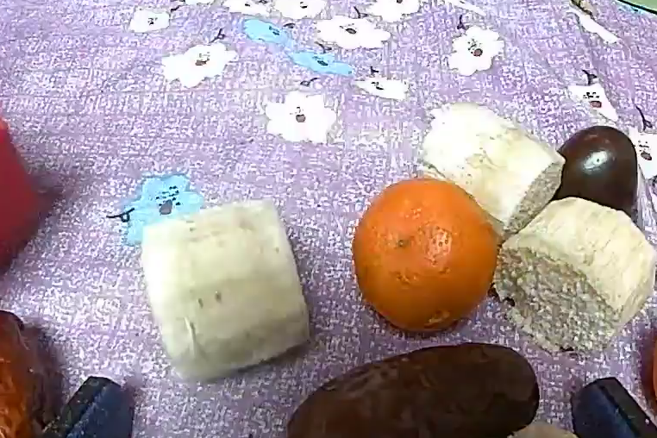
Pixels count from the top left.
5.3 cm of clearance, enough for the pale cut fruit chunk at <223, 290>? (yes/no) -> yes
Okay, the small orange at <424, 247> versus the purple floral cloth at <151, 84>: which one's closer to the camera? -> The small orange, it seems.
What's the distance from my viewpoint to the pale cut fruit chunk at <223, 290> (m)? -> 0.10 m or so.
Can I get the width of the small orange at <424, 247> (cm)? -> Close to 3 cm.
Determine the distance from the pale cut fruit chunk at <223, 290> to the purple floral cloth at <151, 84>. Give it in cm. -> Somewhere around 11 cm.
